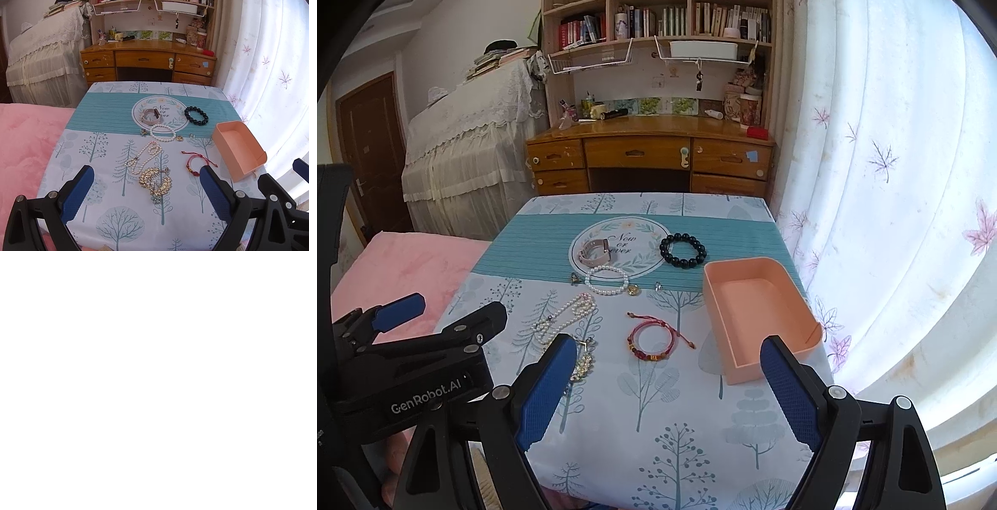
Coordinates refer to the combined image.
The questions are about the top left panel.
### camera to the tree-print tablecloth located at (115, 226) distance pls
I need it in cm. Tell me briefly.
Close to 20.9 cm.

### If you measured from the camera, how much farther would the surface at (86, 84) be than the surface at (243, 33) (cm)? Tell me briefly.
By about 76.2 cm.

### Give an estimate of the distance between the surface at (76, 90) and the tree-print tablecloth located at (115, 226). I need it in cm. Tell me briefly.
132.4 cm or so.

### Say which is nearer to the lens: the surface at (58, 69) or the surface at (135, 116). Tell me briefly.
I'd say the surface at (135, 116).

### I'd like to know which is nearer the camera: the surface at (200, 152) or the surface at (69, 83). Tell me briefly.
Pretty sure it's the surface at (200, 152).

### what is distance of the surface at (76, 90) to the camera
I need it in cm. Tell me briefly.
Depth: 116.9 cm.

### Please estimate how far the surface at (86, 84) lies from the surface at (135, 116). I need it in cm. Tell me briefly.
roughly 113.5 cm

